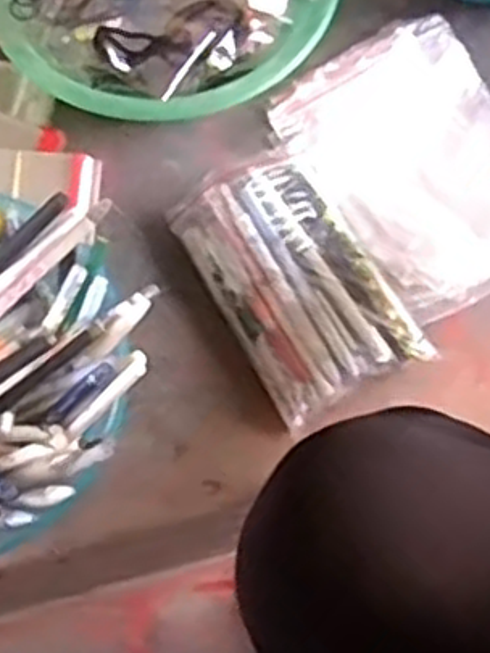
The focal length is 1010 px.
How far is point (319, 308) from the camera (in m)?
0.618
